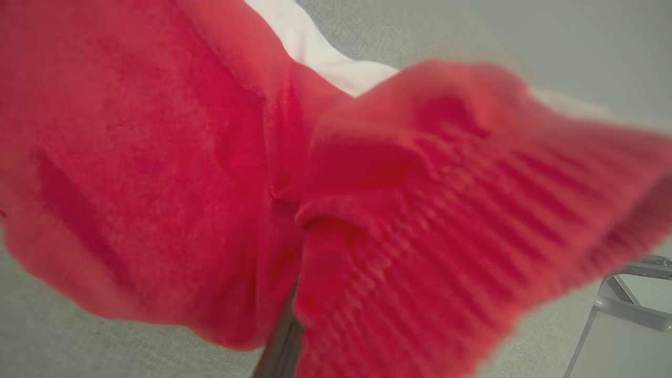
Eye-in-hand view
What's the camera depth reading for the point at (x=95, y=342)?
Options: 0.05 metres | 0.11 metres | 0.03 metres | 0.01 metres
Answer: 0.11 metres
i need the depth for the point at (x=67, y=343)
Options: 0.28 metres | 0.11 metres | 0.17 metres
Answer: 0.11 metres
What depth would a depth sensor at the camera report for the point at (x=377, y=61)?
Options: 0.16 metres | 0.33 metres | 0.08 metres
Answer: 0.16 metres
